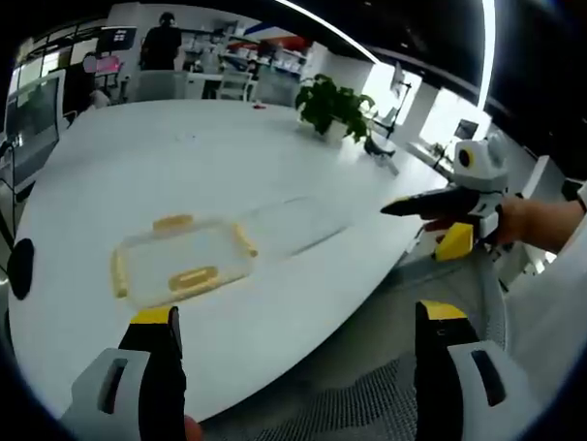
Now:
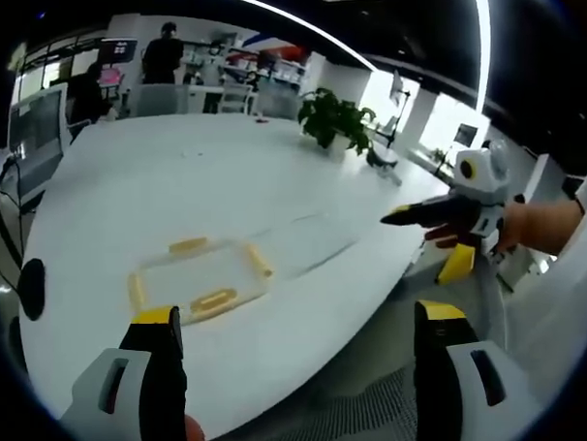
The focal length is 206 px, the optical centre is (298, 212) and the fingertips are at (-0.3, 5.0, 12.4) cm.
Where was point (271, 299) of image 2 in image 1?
[257, 280]
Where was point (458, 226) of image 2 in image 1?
[456, 211]
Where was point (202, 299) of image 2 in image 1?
[182, 276]
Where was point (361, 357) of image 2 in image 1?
[350, 345]
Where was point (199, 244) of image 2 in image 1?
[183, 222]
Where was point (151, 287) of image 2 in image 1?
[133, 265]
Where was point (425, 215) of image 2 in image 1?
[424, 206]
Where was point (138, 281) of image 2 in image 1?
[119, 257]
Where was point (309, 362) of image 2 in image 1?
[296, 349]
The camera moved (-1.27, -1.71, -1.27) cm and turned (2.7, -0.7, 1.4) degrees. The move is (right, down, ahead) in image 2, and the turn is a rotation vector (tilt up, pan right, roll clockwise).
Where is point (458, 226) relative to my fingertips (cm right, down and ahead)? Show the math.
In image 1: (456, 211)
Lens distortion: too large to triangulate
Depth: about 23.3 cm
Right of the camera: about 23.3 cm
Down from the camera: about 2.1 cm
Offset = (right, down, depth) - fingertips = (23.3, 2.1, 23.3) - (-0.3, 5.0, 12.4) = (23.6, -2.9, 10.9) cm
If I closed now, would that point be between the fingertips? no
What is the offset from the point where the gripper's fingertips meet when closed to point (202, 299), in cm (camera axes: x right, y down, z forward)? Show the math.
In image 1: (182, 276)
Lens distortion: too large to triangulate
Depth: about 19.7 cm
Right of the camera: about -10.7 cm
Down from the camera: about 9.8 cm
Offset = (right, down, depth) - fingertips = (-10.7, 9.8, 19.7) - (-0.3, 5.0, 12.4) = (-10.4, 4.8, 7.3) cm
If I closed now, would that point be between the fingertips? no
